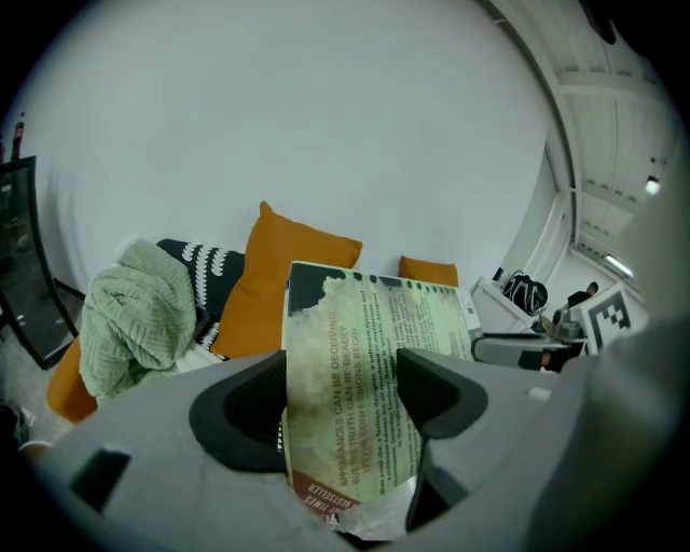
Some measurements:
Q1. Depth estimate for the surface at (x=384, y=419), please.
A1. 79 mm

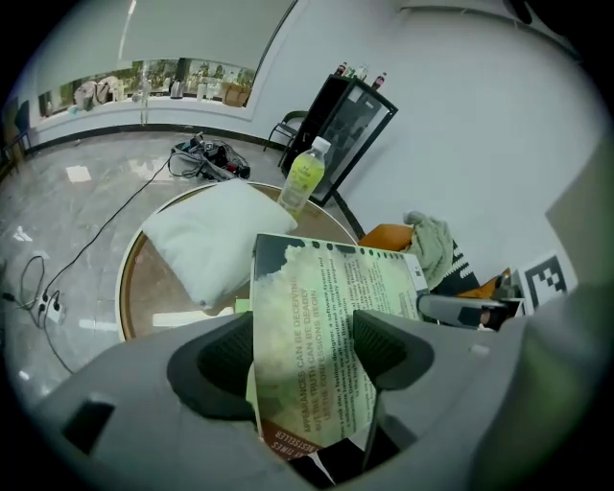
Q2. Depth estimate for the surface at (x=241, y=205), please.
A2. 242 mm

